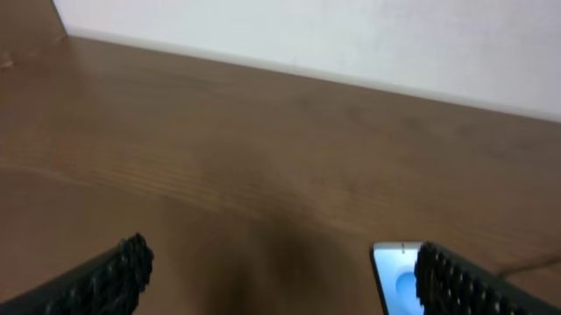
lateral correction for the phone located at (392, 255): Right.
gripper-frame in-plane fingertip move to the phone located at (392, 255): Right 12.3 cm, down 16.3 cm.
